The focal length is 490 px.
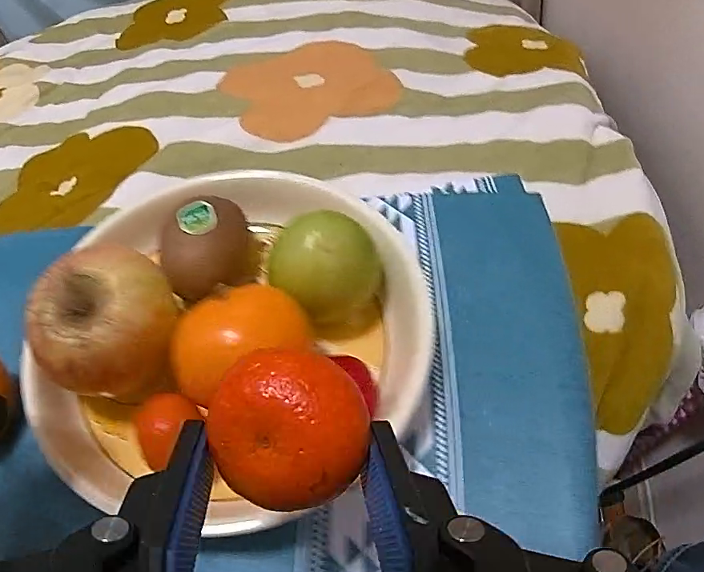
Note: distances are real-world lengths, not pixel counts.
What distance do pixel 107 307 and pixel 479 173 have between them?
1.647ft

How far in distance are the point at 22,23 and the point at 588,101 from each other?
5.396ft

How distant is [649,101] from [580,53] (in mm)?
163

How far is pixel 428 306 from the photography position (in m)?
0.219

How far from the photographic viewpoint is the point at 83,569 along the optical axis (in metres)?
0.059

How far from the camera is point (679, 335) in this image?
0.475 m

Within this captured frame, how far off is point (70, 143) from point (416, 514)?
2.640 ft

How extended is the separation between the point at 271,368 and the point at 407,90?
0.696 meters

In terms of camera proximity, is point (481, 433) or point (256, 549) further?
point (481, 433)

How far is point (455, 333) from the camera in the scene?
0.245 metres

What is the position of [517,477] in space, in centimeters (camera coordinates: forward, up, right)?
(20.0, -8.4, 7.6)

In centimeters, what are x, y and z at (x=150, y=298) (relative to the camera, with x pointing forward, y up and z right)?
(19.5, -0.5, -8.5)

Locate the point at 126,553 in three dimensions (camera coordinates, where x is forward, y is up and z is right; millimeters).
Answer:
(67, -45, -37)

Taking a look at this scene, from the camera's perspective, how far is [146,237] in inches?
10.64

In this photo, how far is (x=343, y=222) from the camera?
223mm

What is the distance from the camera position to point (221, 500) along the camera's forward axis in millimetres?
190

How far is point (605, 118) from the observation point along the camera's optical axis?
2.083 feet

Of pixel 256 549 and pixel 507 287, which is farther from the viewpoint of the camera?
pixel 507 287

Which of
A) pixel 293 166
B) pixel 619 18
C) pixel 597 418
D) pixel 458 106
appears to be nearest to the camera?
pixel 597 418

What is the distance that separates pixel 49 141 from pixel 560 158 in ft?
2.619

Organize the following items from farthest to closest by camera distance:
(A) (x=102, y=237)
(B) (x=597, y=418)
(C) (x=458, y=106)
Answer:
(C) (x=458, y=106)
(B) (x=597, y=418)
(A) (x=102, y=237)

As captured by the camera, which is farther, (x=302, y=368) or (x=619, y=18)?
(x=619, y=18)

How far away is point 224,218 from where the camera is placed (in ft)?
0.808
